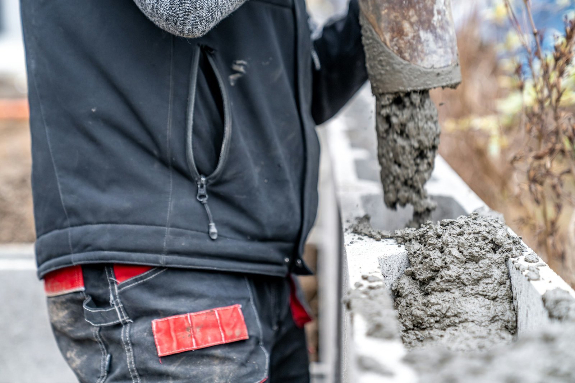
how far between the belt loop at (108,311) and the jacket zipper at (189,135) 284 millimetres
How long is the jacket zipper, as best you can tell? 290 millimetres
